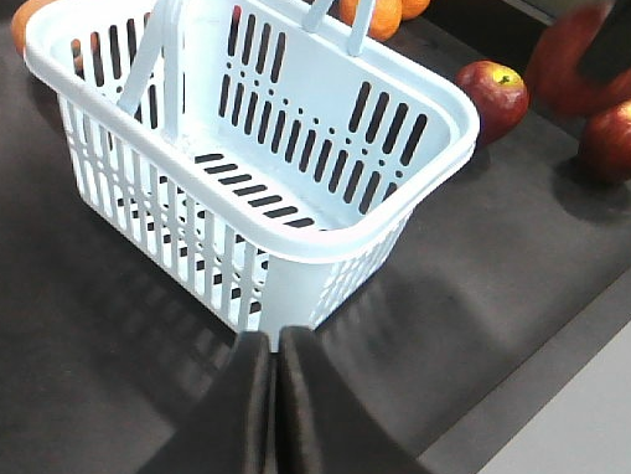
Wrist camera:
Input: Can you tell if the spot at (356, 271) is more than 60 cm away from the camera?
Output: No.
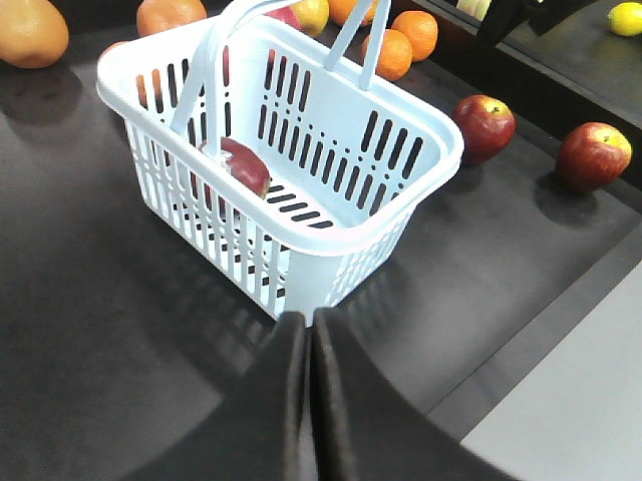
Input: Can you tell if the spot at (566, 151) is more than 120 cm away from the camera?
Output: No.
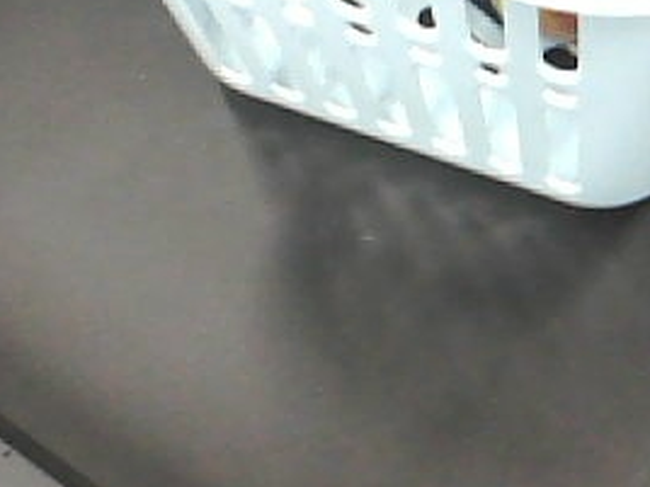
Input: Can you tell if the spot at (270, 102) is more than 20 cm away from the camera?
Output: Yes.
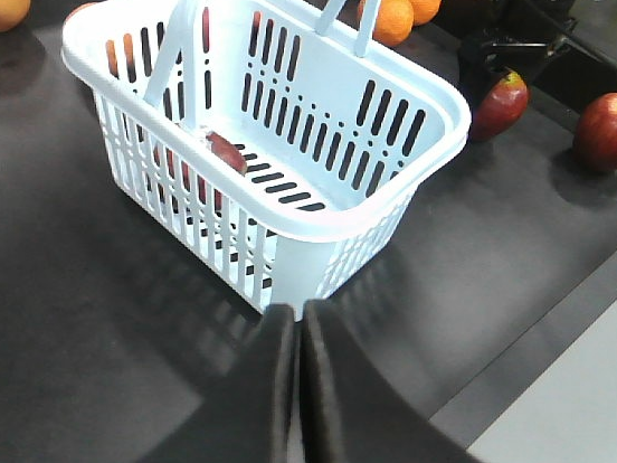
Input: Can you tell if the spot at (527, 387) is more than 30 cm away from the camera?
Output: Yes.
